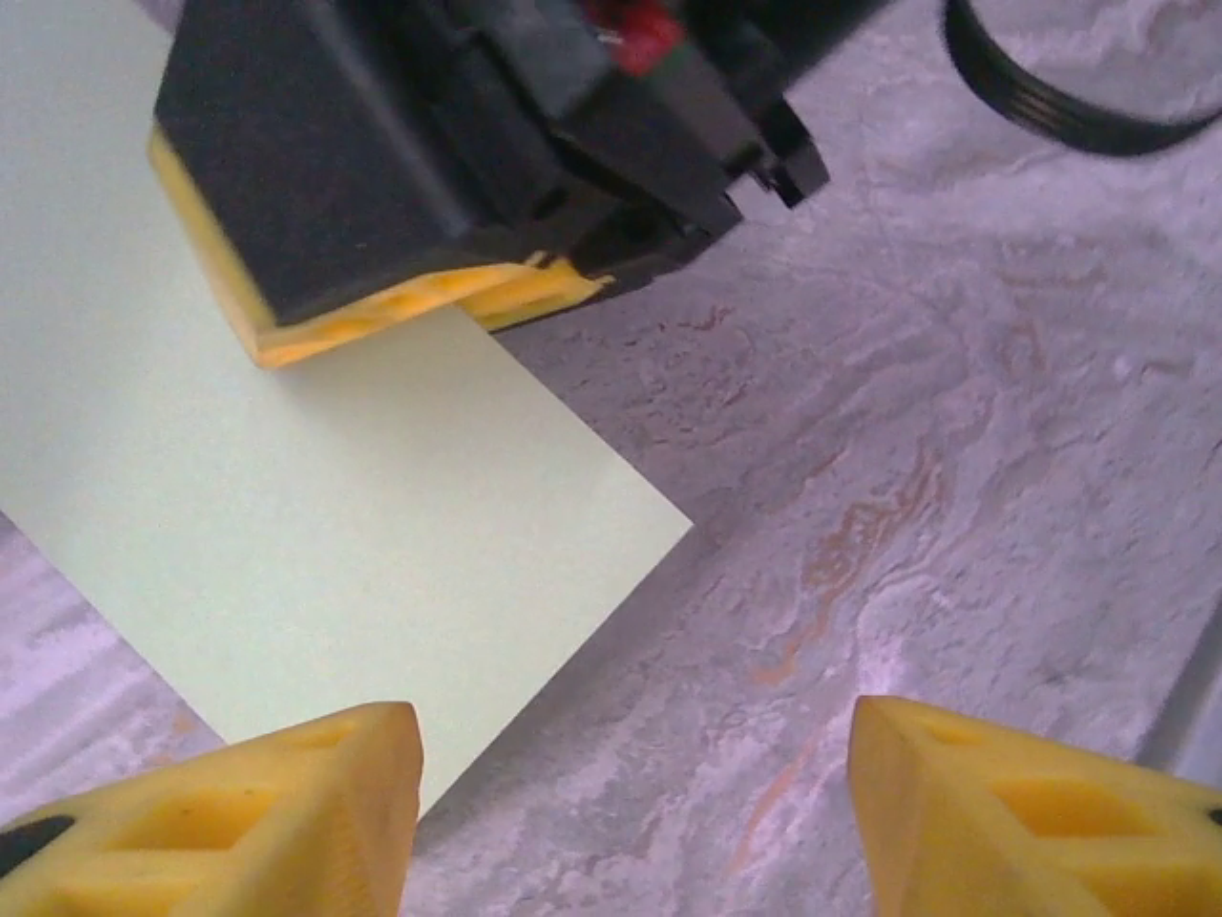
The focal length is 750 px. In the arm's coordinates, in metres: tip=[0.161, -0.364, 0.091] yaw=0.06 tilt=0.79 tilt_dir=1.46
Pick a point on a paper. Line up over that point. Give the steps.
Paper: at (379, 520)
Going straight down, the gripper lands at: (573, 729)
Gap right in the picture ≈ -0.040 m
Gap up in the picture ≈ 0.037 m
Picture right, in the arm's axes = (cos(yaw), sin(yaw)) = (cos(0.06), sin(0.06)) = (0.998, 0.060)
Picture up, in the arm's axes = (-sin(yaw), cos(yaw)) = (-0.060, 0.998)
Move = gap right × picture right + gap up × picture up = -0.040 × (0.998, 0.060) + 0.037 × (-0.060, 0.998) = (-0.042, 0.035) m
Target = tip + move = (0.161, -0.364) + (-0.042, 0.035) = (0.119, -0.329) m
Length of the move = √((-0.042)² + 0.035²) = 0.055 m
Already lined up (within 0.02 m)? 0.055 ≥ 0.02, so no
